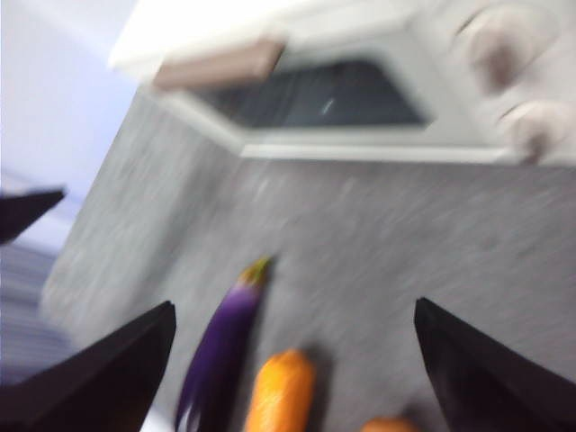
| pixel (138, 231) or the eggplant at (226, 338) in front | The eggplant at (226, 338) |
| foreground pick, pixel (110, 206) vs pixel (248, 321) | Pixel (248, 321) |
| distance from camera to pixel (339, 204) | 16.1 inches |
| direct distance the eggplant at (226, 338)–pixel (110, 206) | 17.8 inches |
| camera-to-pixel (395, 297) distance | 13.1 inches |
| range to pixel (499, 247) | 11.8 inches |
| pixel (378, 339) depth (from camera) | 12.9 inches |
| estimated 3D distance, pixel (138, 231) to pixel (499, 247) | 20.4 inches |
